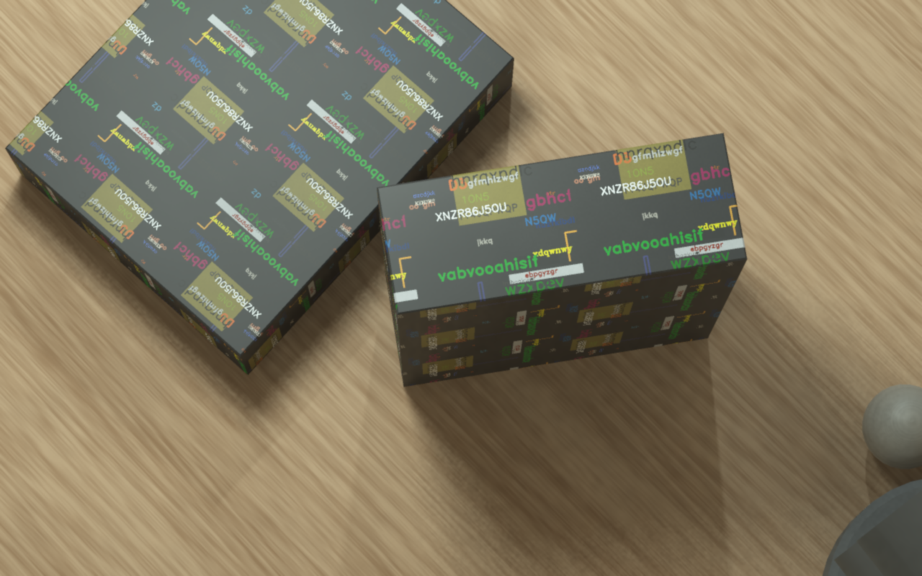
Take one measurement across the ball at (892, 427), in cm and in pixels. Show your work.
Physical span ≈ 4.0 cm
Edge pixels: (892, 386), (892, 466)
Span in pixels = 466 - 386 = 80 px
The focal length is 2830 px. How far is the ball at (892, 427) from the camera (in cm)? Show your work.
Depth = focal length * physical span / span in pixels = 2830 * 4.0 / 80 = 141.5 cm
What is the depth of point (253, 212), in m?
1.415
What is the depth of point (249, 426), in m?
1.449
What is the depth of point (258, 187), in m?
1.417
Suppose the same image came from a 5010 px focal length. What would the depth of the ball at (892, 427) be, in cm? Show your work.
Depth = focal length * physical span / span in pixels = 5010 * 4.0 / 80 = 250.5 cm
